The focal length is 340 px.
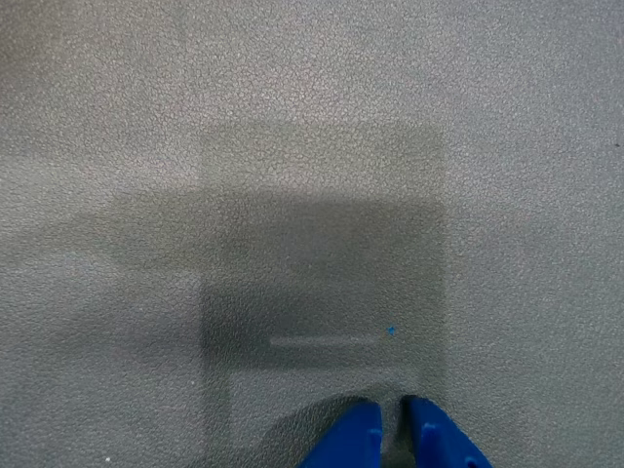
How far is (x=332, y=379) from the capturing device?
0.094 metres

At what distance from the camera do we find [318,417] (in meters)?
0.094

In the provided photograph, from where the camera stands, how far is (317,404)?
3.70 inches
